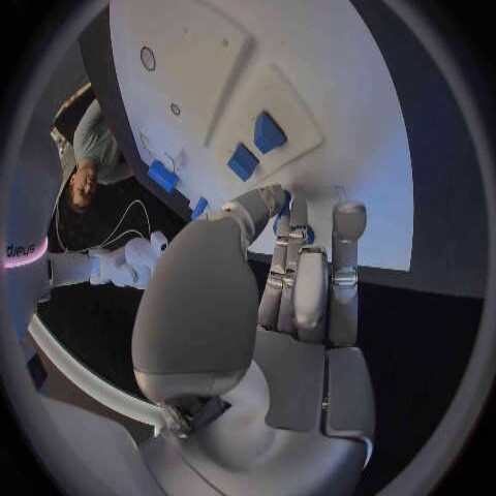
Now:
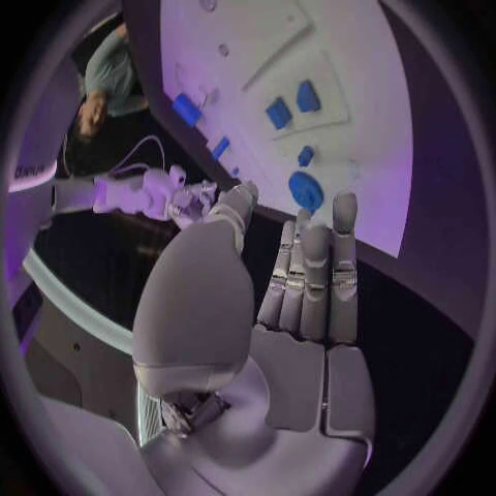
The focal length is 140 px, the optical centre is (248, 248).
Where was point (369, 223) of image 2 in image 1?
[369, 247]
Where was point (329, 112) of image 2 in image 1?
[297, 140]
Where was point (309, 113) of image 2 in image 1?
[276, 149]
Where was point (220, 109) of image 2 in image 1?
[190, 170]
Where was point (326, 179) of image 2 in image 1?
[311, 216]
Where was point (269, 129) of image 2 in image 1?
[237, 182]
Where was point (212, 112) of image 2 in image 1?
[184, 174]
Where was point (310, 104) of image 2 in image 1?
[274, 139]
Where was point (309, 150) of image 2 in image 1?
[286, 191]
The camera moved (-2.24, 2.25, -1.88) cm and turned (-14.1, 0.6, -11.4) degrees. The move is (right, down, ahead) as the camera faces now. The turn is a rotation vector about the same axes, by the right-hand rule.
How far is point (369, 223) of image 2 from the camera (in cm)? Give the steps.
Same point in image 1: (369, 247)
Lens distortion: too large to triangulate
Depth by eye: about 14.8 cm
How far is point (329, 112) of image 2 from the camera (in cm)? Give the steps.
Same point in image 1: (297, 140)
Lens distortion: too large to triangulate
Depth by eye: about 8.7 cm
